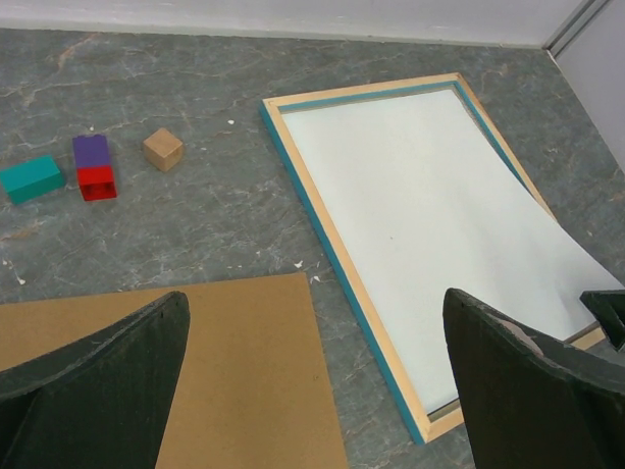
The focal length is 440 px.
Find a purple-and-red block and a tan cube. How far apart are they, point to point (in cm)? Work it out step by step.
Purple-and-red block: pixel (92, 157), depth ≈ 44.1 cm
Tan cube: pixel (164, 147), depth ≈ 47.2 cm
Difference across the image ≈ 6.5 cm
Depth difference = 47.2 - 44.1 = 3.1 cm
Distance = √(difference across the image² + depth difference²) = √(6.5² + 3.1²) = 7.2 cm
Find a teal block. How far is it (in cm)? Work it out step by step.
Location: (29, 178)
Opposite edges: (25, 162), (37, 195)
Size in the image = √((37 - 25)² + (195 - 162)²) = 35 px
True size ≈ 3.4 cm
Distance from the camera = focal length × true size / size in the image = 440 × 3.4 / 35 = 42.7 cm
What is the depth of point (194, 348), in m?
0.419
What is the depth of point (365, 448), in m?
0.427
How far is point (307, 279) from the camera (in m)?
0.486
